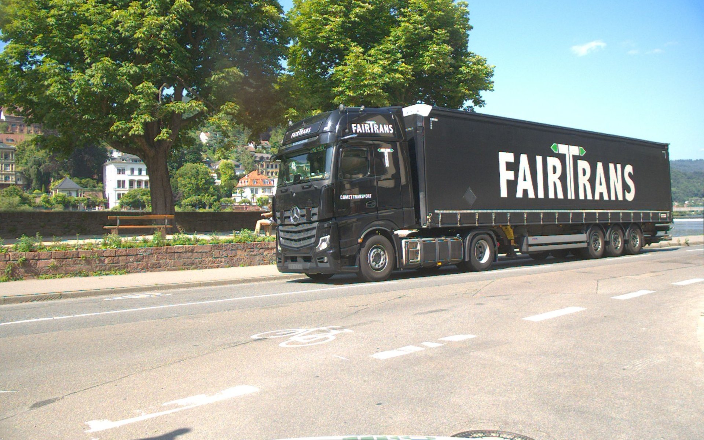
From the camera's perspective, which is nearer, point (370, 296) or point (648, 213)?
point (370, 296)

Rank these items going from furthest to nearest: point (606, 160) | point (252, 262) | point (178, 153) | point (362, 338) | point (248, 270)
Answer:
point (178, 153)
point (606, 160)
point (252, 262)
point (248, 270)
point (362, 338)

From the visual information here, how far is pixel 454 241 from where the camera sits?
1510 centimetres

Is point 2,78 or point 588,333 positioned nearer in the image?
point 588,333

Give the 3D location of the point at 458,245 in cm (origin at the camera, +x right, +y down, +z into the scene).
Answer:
(256, 69, 1508)

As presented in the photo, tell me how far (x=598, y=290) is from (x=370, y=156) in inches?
227

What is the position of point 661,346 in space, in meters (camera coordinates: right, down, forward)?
(3.48, 1.42, 6.78)

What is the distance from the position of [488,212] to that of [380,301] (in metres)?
6.91

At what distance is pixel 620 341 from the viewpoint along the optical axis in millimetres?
6983

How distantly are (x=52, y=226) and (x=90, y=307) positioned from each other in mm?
15352

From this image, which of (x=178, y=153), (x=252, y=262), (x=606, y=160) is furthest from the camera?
(x=178, y=153)

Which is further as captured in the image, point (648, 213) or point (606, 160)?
point (648, 213)

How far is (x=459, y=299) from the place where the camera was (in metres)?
10.3

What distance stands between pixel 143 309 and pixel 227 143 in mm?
12633

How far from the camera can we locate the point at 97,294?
12.5m

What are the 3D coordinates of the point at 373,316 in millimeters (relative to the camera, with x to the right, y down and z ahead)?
(226, 1411, 8777)

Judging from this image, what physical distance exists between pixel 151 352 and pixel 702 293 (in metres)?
9.60

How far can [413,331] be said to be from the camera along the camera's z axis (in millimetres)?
7666

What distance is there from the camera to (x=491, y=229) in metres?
16.1

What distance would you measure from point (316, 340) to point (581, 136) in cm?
1467

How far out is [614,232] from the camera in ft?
65.9

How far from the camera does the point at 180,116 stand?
24021 mm

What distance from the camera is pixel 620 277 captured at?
13.4 meters
